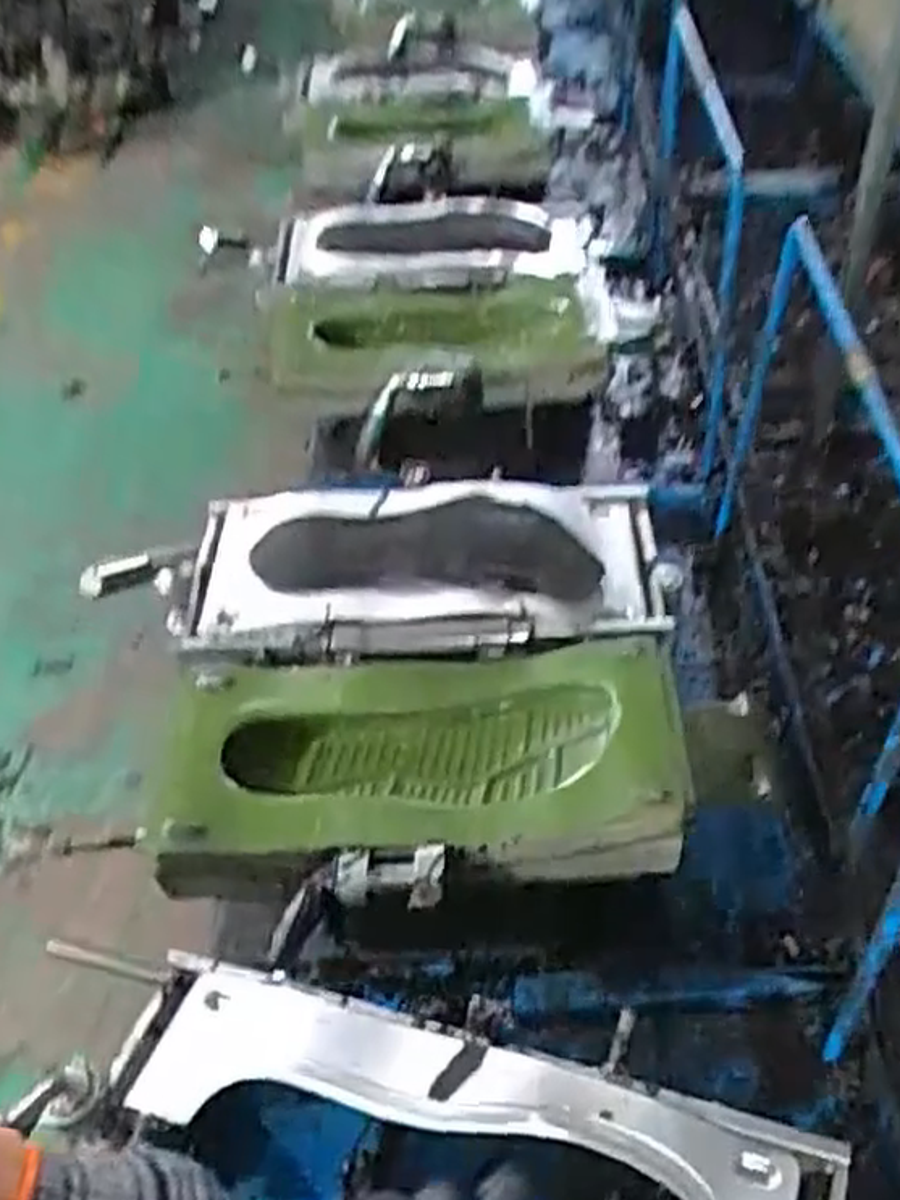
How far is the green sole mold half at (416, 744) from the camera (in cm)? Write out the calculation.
Edges: (155, 778), (683, 734)
Actual span: about 39.1 cm
Span in the image = sqrt((683 - 155)^2 + (778 - 734)^2) = 530 px
Focal length: about 1090 px
Depth = focal length * actual span / span in the image = 1090 * 39.1 / 530 = 80.4 cm
